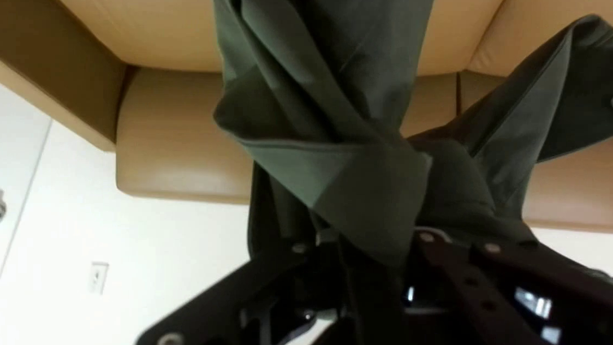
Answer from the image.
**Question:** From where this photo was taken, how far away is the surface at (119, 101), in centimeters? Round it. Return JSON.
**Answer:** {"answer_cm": 140}

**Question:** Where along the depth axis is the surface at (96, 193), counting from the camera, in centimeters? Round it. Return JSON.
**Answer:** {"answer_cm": 157}

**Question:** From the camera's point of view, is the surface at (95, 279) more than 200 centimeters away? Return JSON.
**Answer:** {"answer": false}

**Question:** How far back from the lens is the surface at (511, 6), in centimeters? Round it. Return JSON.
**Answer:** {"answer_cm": 97}

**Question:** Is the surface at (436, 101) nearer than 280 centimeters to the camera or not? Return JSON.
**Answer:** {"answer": true}

